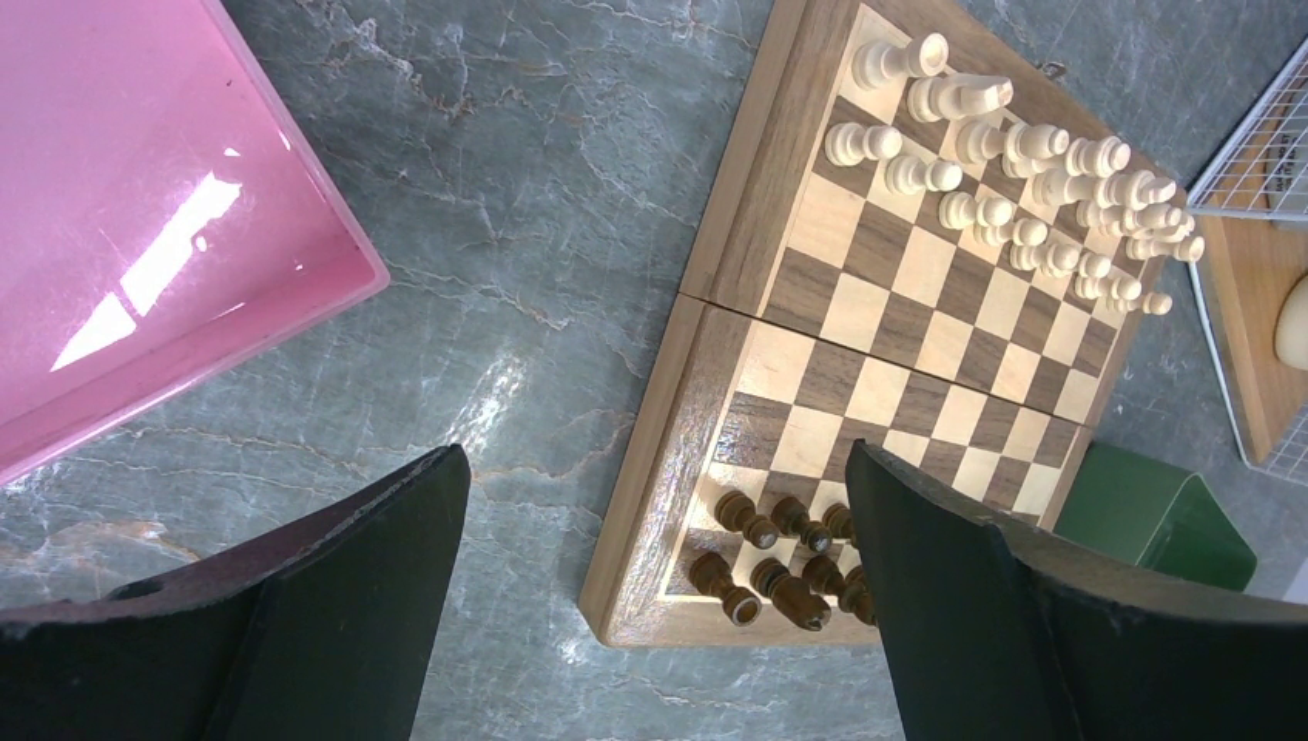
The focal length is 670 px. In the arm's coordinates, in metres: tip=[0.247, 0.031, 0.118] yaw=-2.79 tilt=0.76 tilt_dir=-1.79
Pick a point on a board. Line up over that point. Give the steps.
Board: pixel (859, 328)
Going straight down, the gripper lands at: (520, 354)
Offset right in the picture ≈ 0.138 m
Offset up in the picture ≈ 0.002 m
Picture right, in the arm's axes = (cos(yaw), sin(yaw)) = (cos(-2.79), sin(-2.79)) = (-0.939, -0.344)
Picture up, in the arm's axes = (-sin(yaw), cos(yaw)) = (0.344, -0.939)
Move = offset right × picture right + offset up × picture up = 0.138 × (-0.939, -0.344) + 0.002 × (0.344, -0.939) = (-0.129, -0.049) m
New position = tip + move = (0.247, 0.031) + (-0.129, -0.049) = (0.118, -0.018) m
Distance to move = √((-0.129)² + (-0.049)²) = 0.138 m
Already lined up (within 0.02 m)? 0.138 ≥ 0.02, so no
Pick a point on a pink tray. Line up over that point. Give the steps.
Pink tray: pixel (188, 250)
Going straight down, the gripper lands at: (520, 354)
Offset right in the picture ≈ -0.096 m
Offset up in the picture ≈ 0.041 m
Picture right, in the arm's axes = (cos(yaw), sin(yaw)) = (cos(-2.79), sin(-2.79)) = (-0.939, -0.344)
Picture up, in the arm's axes = (-sin(yaw), cos(yaw)) = (0.344, -0.939)
Move = offset right × picture right + offset up × picture up = -0.096 × (-0.939, -0.344) + 0.041 × (0.344, -0.939) = (0.104, -0.005) m
New position = tip + move = (0.247, 0.031) + (0.104, -0.005) = (0.351, 0.026) m
Distance to move = √(0.104² + (-0.005)²) = 0.104 m
Already lined up (within 0.02 m)? 0.104 ≥ 0.02, so no
